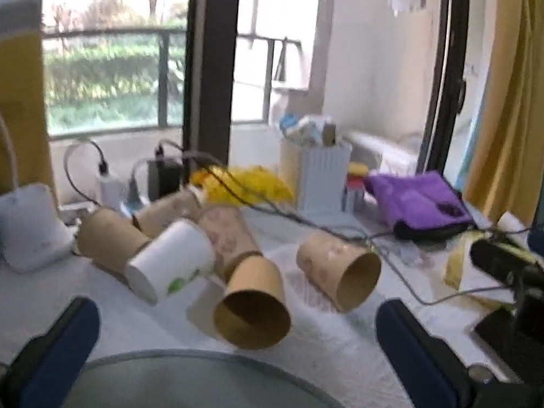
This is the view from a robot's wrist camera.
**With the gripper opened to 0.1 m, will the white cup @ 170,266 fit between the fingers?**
yes

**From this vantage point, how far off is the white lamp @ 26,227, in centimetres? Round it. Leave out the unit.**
38

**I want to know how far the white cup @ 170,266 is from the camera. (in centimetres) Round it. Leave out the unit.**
34

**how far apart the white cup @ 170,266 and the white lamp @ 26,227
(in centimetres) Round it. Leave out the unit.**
22

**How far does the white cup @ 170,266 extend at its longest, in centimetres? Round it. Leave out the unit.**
10

